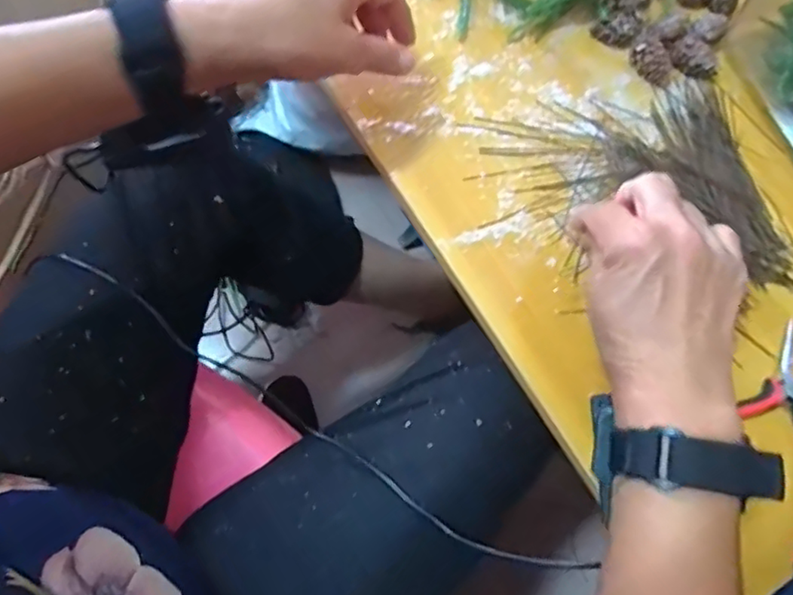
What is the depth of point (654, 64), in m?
0.42
